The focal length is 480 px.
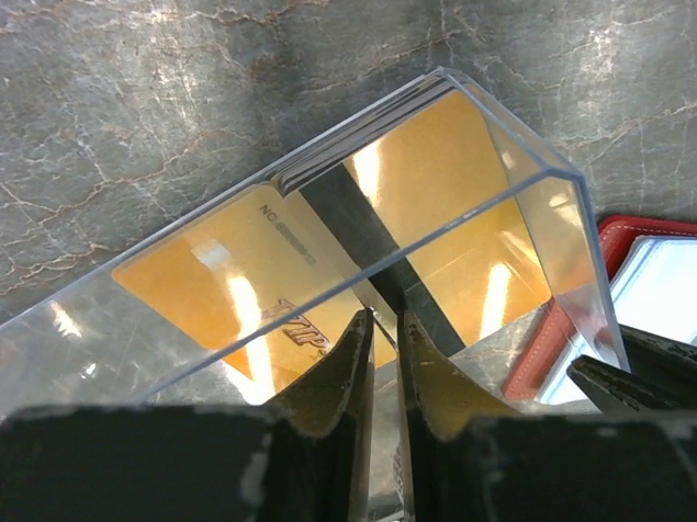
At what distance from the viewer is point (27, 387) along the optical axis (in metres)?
0.17

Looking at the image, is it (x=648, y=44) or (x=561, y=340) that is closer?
(x=648, y=44)

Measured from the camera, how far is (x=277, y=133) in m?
0.13

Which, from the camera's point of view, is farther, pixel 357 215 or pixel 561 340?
pixel 561 340

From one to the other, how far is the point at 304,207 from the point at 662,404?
0.327 feet

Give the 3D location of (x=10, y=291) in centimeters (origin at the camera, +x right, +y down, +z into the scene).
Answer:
(-9.9, 0.9, 15.0)

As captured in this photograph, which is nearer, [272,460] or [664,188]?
[272,460]

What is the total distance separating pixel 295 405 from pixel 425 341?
0.150 feet

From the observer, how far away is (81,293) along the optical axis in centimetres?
15.2

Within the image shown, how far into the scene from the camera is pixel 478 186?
5.16 inches

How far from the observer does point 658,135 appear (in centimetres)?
14.4

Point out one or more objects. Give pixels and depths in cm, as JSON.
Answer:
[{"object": "gold-and-black credit cards", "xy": [216, 272], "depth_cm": 14.6}]

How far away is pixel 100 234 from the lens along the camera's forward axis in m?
0.14

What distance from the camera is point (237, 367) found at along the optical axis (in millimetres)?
177

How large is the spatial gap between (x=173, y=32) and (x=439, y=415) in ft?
0.33

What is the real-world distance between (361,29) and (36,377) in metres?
0.15

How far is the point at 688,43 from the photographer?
12.7 centimetres

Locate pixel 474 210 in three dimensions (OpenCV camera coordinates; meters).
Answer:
(0.036, -0.014, 0.131)
